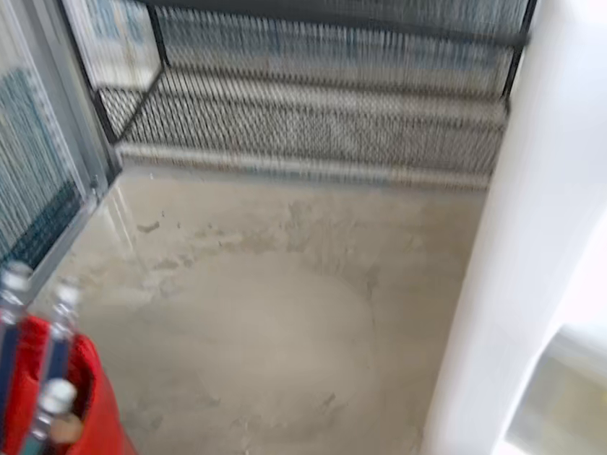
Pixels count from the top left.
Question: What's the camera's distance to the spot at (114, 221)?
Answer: Approx. 46.9 cm.

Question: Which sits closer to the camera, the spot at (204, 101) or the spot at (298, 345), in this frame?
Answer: The spot at (298, 345).

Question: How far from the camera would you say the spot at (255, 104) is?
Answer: Approx. 47.6 cm.

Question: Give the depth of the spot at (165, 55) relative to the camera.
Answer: Approx. 46.6 cm.

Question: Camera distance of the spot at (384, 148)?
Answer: Approx. 47.5 cm.

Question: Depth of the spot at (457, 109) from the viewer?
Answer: Approx. 44.4 cm.

